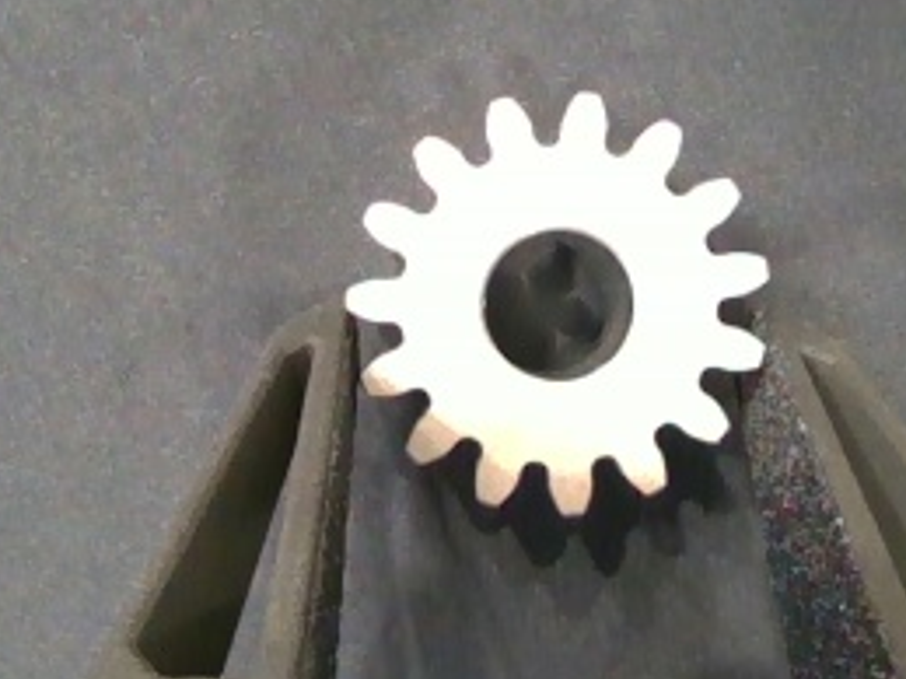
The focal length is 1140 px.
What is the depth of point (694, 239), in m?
0.115
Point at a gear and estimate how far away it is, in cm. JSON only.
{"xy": [571, 197], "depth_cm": 11.5}
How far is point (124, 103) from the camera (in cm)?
13.8
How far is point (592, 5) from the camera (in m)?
0.136
